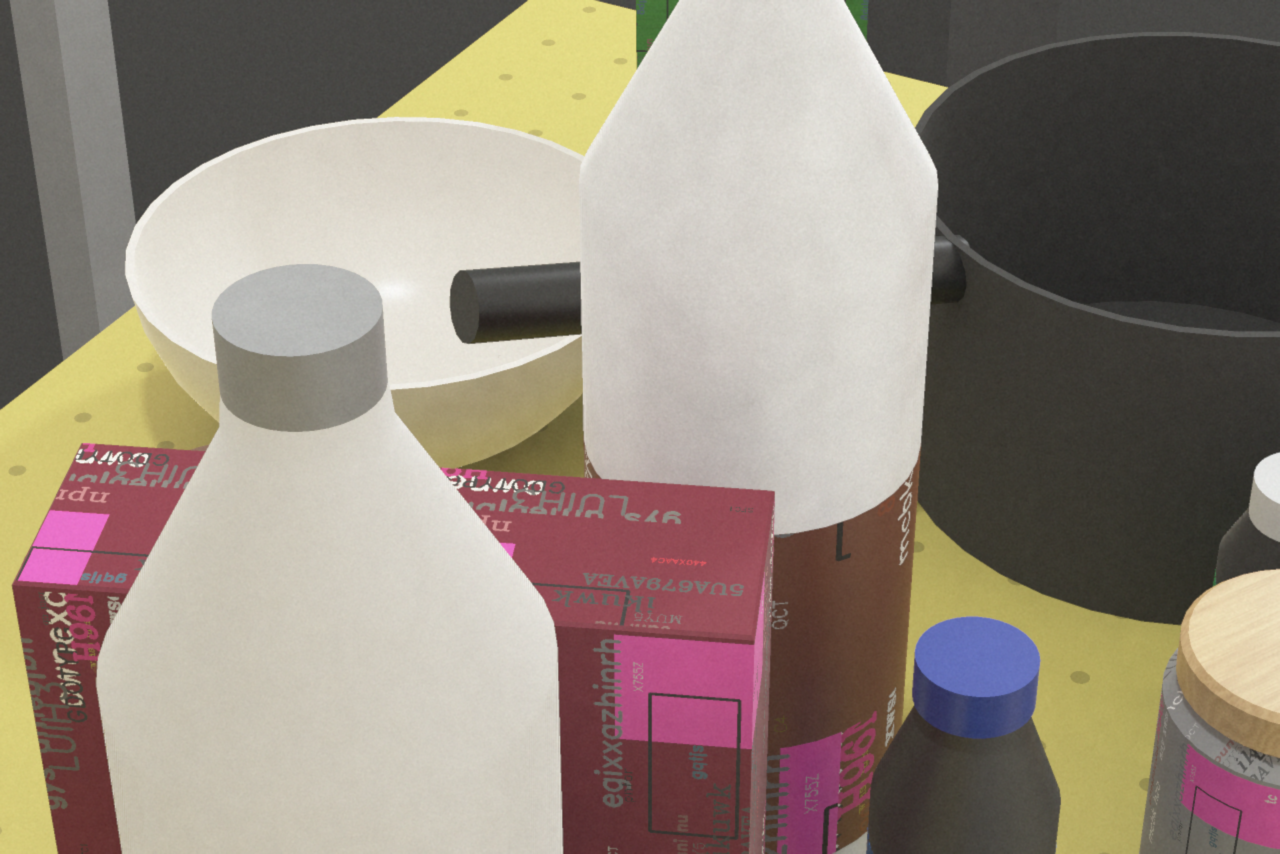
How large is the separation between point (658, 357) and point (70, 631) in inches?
6.05

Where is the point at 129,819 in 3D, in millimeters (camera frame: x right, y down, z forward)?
(-97, 74, 524)

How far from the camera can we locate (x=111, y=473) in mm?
646

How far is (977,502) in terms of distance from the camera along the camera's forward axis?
919mm

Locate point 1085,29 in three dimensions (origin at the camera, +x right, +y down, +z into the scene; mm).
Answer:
(498, -444, 3098)

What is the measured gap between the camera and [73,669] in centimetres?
62.6

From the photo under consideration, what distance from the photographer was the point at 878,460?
0.691 m

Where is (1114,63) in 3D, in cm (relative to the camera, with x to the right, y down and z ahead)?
(17.1, -13.1, 99.9)

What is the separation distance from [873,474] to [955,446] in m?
0.232

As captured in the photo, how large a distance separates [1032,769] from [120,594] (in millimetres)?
223

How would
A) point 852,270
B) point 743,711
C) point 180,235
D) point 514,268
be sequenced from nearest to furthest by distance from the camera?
point 743,711 → point 852,270 → point 514,268 → point 180,235

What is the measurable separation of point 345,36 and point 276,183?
2096mm

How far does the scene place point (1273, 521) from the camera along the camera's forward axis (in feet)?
2.643

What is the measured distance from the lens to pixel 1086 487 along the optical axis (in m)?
0.883

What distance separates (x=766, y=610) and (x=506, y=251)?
16.70 inches

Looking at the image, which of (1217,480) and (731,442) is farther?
(1217,480)

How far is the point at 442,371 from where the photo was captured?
3.342ft

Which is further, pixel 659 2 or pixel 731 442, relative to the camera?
pixel 659 2

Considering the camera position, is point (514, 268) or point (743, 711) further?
point (514, 268)

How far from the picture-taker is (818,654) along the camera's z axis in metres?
0.715

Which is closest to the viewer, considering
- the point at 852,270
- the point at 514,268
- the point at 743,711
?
the point at 743,711

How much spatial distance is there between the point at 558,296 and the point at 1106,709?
8.65 inches

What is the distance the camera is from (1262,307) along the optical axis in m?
1.043
